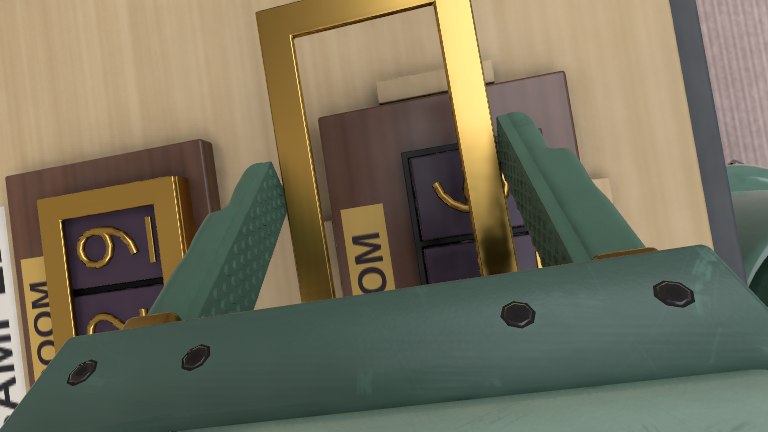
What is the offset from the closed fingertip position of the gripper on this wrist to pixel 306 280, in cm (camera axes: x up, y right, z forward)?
(-4.4, -3.0, 0.2)

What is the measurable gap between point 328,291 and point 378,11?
10.5 cm

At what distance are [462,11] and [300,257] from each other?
0.107 m

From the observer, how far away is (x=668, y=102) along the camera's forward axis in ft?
0.660

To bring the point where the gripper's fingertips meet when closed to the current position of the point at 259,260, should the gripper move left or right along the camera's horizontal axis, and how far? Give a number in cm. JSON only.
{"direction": "left", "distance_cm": 3.9}

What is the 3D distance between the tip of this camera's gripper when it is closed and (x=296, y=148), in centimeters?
3.4

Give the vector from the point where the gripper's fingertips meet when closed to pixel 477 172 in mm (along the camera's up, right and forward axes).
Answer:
(-4, 33, -6)

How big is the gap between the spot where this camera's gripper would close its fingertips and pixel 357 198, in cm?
6.1

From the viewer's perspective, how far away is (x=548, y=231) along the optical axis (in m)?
0.093

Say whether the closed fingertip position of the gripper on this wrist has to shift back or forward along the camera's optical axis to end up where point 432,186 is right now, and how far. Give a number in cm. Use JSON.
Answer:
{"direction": "forward", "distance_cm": 4.2}

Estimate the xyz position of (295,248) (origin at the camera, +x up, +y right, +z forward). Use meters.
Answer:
(-0.012, -0.033, 0.155)

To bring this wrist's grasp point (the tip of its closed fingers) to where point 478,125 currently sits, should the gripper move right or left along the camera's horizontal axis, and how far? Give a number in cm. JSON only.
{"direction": "right", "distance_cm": 3.3}

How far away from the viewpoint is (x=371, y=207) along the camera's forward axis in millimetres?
208

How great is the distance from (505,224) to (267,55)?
0.109m

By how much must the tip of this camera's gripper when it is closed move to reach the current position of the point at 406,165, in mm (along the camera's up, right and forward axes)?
(5, 11, 50)

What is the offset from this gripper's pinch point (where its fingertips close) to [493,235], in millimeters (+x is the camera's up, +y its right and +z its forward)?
(-27, 38, -7)

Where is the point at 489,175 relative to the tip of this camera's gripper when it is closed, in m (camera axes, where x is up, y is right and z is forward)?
(-0.005, 0.037, -0.007)

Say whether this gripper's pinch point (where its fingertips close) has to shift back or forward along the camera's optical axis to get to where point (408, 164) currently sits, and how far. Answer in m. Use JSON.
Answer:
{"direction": "forward", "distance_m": 0.050}

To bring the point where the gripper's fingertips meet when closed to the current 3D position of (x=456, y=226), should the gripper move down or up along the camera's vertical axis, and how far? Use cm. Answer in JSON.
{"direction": "down", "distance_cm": 2.5}

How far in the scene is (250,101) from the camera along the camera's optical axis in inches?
9.08
